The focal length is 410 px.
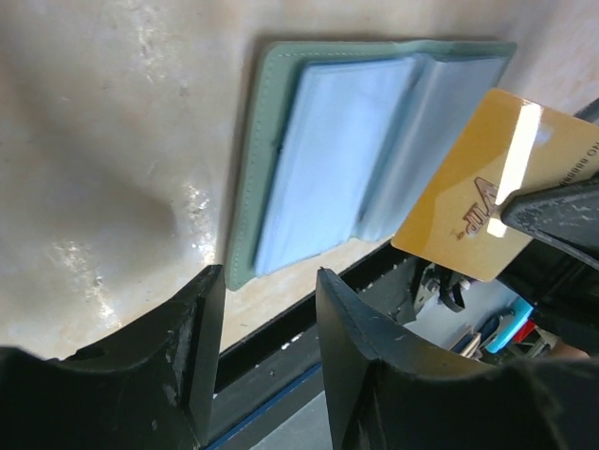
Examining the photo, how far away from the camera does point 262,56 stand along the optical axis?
123mm

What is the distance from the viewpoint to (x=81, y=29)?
8.8 centimetres

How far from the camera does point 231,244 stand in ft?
0.544

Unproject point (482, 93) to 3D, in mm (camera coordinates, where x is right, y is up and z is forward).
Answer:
(93, 67, 215)

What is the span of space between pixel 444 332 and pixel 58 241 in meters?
0.522

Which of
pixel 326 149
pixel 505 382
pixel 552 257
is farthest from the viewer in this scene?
pixel 552 257

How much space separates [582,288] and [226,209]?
0.925ft

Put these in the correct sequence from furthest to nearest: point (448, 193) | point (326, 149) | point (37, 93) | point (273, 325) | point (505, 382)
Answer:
1. point (273, 325)
2. point (448, 193)
3. point (326, 149)
4. point (37, 93)
5. point (505, 382)

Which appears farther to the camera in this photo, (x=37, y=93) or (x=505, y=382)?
(x=37, y=93)

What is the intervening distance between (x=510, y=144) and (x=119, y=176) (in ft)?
0.486

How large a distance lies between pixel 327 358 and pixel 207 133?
0.253 ft

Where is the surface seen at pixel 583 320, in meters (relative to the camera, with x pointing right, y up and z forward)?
(0.200, -0.068, 0.304)

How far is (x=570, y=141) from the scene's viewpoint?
16.5 cm

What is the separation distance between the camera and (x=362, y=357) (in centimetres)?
7.4

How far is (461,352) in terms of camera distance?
25.32 inches

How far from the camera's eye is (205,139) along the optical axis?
5.08 inches

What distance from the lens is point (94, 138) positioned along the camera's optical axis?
0.344 feet

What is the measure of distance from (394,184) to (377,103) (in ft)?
0.183

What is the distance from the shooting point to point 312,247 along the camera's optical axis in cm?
19.8

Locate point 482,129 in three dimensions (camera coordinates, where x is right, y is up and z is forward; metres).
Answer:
(0.073, 0.038, 0.171)

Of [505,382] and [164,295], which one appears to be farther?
[164,295]

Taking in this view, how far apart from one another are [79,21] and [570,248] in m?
0.197
